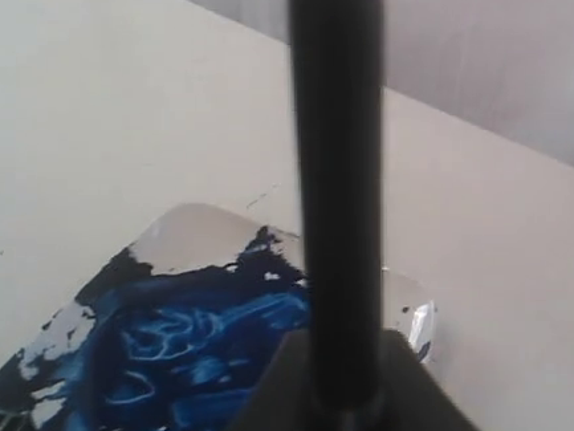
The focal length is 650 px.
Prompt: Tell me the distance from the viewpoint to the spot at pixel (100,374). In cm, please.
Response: About 44.1 cm.

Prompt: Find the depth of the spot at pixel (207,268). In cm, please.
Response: About 51.8 cm.

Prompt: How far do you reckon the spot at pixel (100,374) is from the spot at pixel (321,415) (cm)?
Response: About 38.1 cm.

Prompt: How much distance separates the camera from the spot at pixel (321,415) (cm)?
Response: About 8.9 cm.

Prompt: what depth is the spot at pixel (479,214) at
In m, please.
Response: About 0.599 m.

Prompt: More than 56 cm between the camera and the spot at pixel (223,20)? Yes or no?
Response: Yes.

